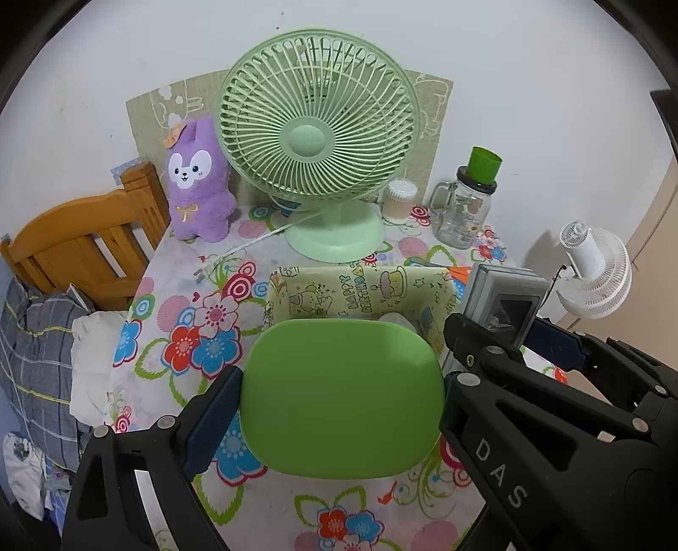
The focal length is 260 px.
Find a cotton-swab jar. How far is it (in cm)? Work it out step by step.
Position in the image: (398, 199)
Edge pixels: (383, 193), (412, 207)
Size in the image = √((412 − 383)² + (207 − 193)²) = 32 px
True size ≈ 5.8 cm
Depth = focal length × true size / size in the image = 260 × 5.8 / 32 = 47.1 cm
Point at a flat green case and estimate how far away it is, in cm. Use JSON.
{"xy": [343, 396], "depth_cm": 10.4}
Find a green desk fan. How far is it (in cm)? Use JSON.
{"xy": [318, 144], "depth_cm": 21.6}
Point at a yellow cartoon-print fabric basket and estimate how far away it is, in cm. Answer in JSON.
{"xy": [360, 290], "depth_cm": 29.3}
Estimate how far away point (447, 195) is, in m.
0.409
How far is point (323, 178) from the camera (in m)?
0.257
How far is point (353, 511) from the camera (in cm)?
20.6
